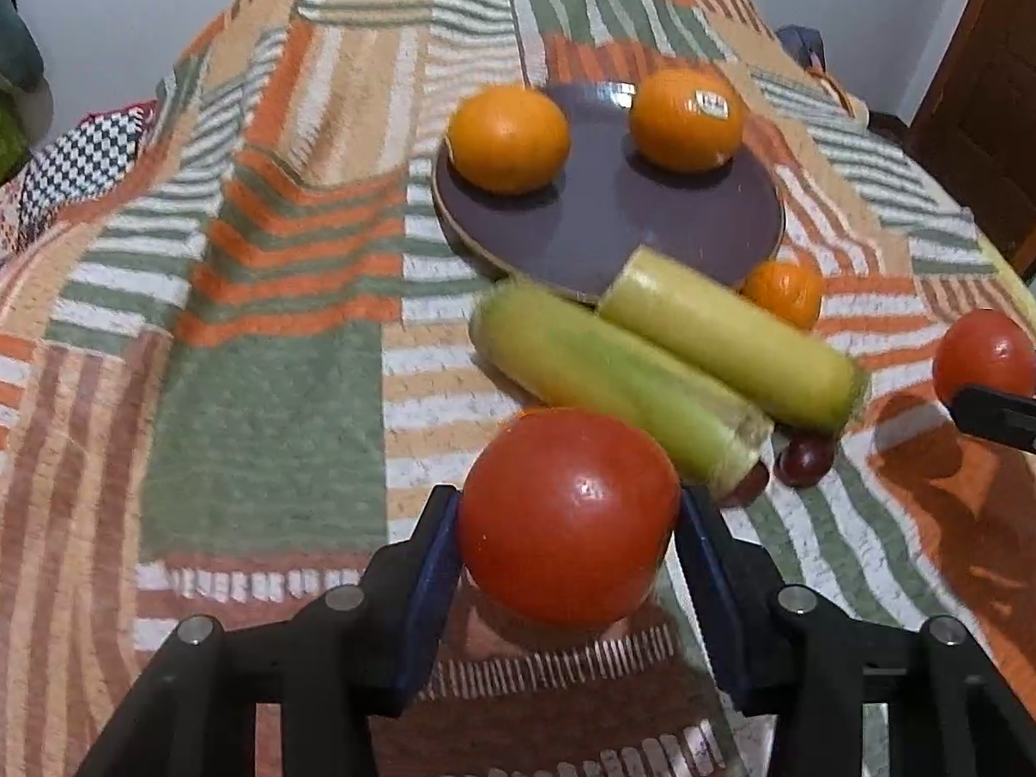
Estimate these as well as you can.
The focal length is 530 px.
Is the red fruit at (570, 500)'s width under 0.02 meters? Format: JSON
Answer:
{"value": false}
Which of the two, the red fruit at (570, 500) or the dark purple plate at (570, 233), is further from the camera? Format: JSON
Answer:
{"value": "dark purple plate"}
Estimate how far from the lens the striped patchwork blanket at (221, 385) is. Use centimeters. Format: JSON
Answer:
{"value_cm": 18.5}
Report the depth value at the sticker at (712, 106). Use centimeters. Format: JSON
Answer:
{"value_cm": 25.8}
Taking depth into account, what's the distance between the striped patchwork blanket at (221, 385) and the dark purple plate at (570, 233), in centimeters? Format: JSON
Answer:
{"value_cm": 18.1}
